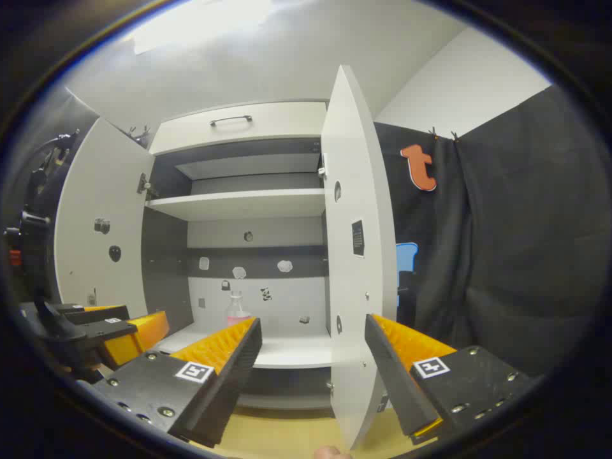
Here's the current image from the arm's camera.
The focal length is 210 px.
distance from the bottle at pixel [235, 309] to pixel [284, 249] is roughly 30.1 centimetres
distance from pixel [211, 322] to pixel [270, 88] is roughly 183.6 centimetres
distance from pixel [479, 243] to pixel [222, 194] is roughly 107.8 centimetres
distance from pixel [158, 218] to pixel [343, 261] is roughly 52.4 centimetres
The camera is separated from the bottle at pixel [235, 309] by 49.1 centimetres.
The range from the camera to pixel [284, 249] is 71.6 centimetres.
